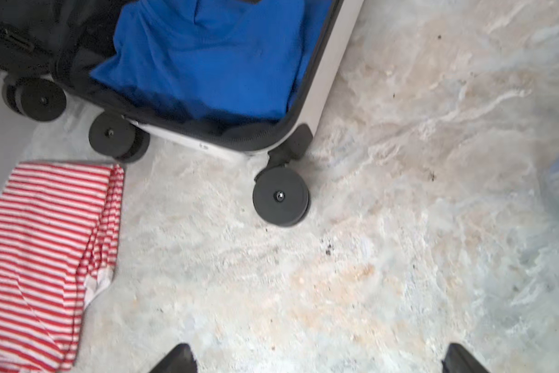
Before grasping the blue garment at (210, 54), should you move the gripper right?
No.
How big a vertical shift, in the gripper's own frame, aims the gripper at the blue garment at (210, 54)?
2.0 inches up.
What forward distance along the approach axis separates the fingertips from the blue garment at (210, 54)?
About 13.2 inches.
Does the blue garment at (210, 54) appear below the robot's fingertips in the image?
No.
